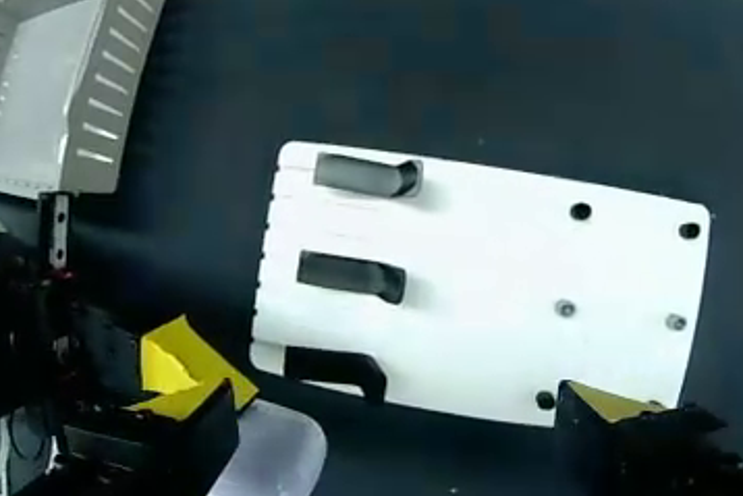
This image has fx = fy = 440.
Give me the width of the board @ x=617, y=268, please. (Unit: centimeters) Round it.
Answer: Approx. 16 centimeters.
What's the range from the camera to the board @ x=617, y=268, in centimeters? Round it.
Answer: Approx. 25 centimeters.
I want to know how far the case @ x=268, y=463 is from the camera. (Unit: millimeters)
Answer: Approx. 105 millimeters.
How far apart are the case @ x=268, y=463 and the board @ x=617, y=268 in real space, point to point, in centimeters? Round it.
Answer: Approx. 23 centimeters.
